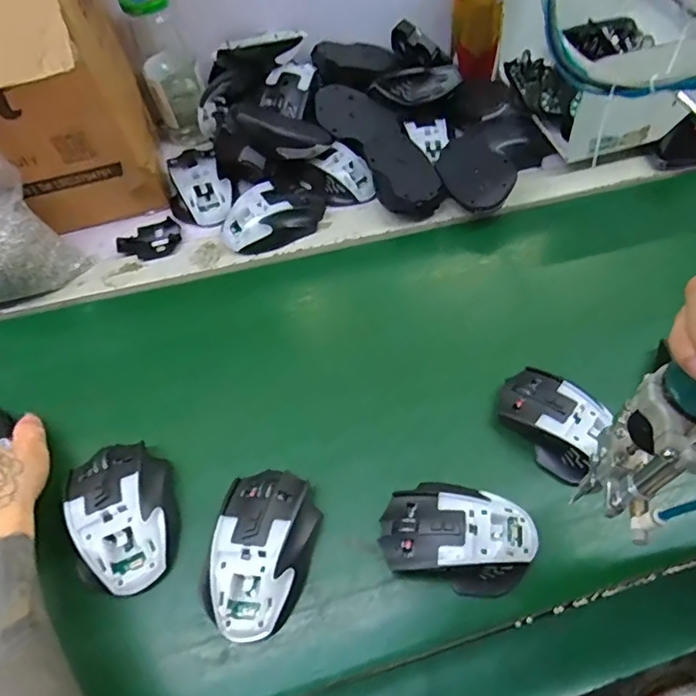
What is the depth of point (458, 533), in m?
0.38
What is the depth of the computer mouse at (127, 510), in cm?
40.3
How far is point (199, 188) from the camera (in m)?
0.58
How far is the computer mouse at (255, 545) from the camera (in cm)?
38.8
